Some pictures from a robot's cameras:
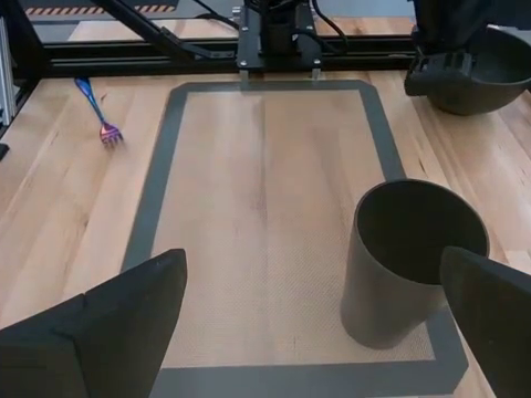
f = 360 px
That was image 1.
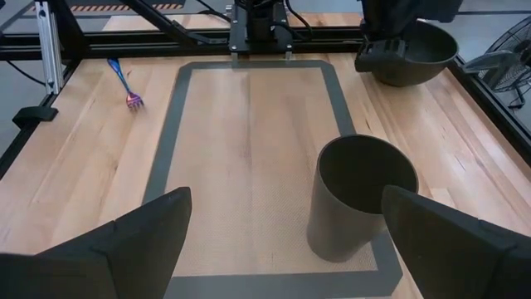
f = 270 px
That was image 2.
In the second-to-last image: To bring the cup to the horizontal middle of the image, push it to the left.
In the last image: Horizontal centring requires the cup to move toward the left.
